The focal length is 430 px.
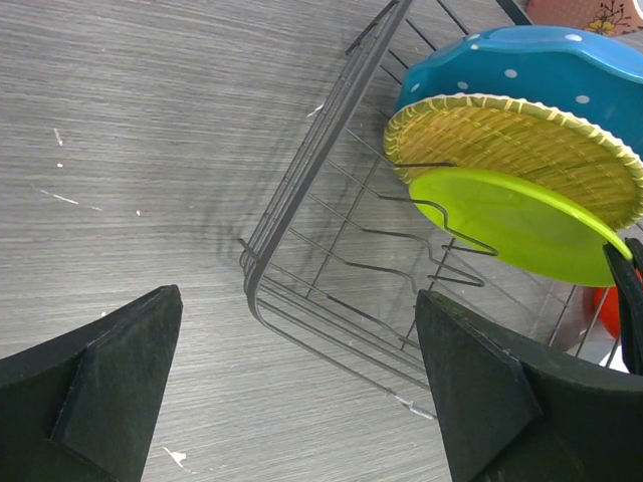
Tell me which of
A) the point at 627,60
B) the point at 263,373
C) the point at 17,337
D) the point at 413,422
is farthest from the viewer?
the point at 413,422

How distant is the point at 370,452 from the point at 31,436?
40.0 centimetres

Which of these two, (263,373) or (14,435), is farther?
(263,373)

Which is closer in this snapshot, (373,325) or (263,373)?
(263,373)

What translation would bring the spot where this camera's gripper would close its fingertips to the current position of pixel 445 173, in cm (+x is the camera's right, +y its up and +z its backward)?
(9.3, 6.5, -14.8)

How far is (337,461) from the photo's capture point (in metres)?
0.398

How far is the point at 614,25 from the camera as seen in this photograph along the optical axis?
0.377 metres

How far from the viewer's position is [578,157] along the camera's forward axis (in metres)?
0.271

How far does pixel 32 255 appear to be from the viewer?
0.267 m

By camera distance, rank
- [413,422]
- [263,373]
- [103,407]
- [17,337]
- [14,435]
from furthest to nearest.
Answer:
[413,422] → [263,373] → [17,337] → [103,407] → [14,435]

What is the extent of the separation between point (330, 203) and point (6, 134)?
22.8 centimetres

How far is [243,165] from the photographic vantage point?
1.063 feet

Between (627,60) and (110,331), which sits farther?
(627,60)

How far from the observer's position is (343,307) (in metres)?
0.380

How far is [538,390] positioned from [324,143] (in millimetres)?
206

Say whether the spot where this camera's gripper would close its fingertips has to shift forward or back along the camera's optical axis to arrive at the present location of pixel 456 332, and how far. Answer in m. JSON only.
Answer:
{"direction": "back", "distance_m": 0.038}

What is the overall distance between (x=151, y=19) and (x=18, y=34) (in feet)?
0.259

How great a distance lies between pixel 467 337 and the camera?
10.4 centimetres

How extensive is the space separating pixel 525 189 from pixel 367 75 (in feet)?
0.378

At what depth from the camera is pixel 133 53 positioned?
11.04 inches

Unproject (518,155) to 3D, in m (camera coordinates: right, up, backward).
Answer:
(0.135, 0.059, -0.301)

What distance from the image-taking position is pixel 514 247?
329 millimetres

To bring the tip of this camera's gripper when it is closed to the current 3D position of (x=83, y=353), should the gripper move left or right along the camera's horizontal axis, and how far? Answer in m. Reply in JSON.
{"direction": "left", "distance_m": 0.038}

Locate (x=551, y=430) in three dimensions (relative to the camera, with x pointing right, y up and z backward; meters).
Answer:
(0.036, -0.030, -0.070)

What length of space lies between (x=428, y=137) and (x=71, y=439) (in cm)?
29.5

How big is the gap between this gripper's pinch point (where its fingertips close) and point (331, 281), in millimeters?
224

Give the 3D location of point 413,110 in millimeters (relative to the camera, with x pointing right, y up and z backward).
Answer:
(59, 84, -281)
